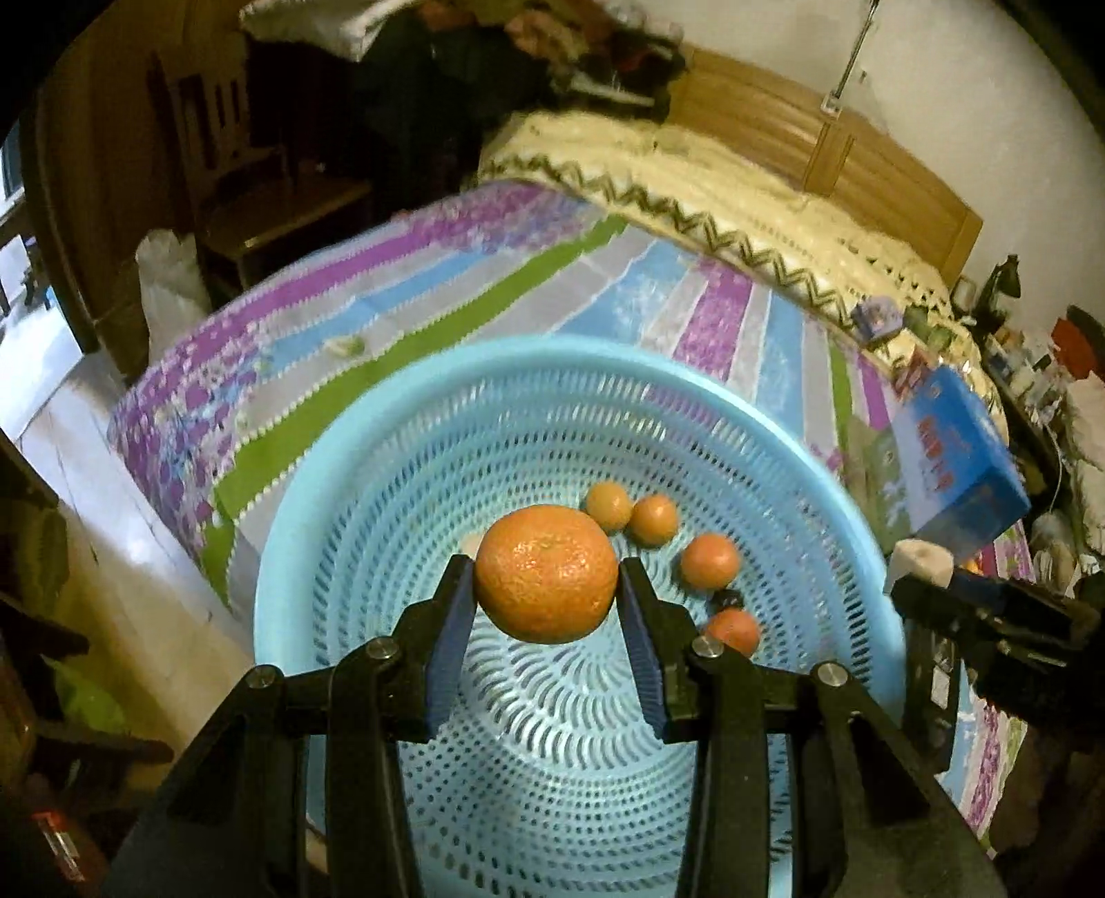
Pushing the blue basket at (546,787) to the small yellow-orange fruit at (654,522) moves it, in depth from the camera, farther
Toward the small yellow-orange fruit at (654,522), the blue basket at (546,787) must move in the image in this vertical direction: up.
